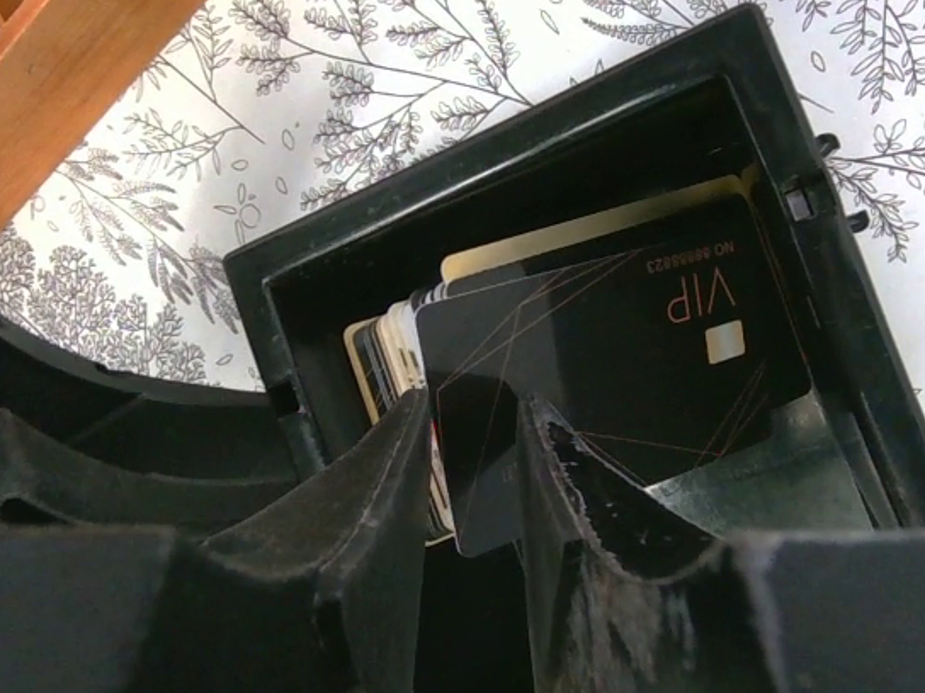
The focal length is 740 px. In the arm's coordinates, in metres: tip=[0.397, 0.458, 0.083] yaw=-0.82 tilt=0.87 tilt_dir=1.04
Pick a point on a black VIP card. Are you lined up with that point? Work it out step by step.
Black VIP card: at (635, 342)
Spot straight below the gripper: (474, 405)
Offset right in the image ≈ 0.030 m
Offset up in the image ≈ 0.012 m
Image right, in the arm's axes = (cos(yaw), sin(yaw)) = (cos(-0.82), sin(-0.82)) = (0.682, -0.731)
Image up, in the arm's axes = (-sin(yaw), cos(yaw)) = (0.731, 0.682)
Move = offset right × image right + offset up × image up = 0.030 × (0.682, -0.731) + 0.012 × (0.731, 0.682) = (0.029, -0.014) m
Goal = tip + move = (0.397, 0.458) + (0.029, -0.014) = (0.426, 0.444) m
Length of the move = √(0.029² + (-0.014)²) = 0.032 m
Lined up (within 0.02 m)? 0.032 ≥ 0.02, so no
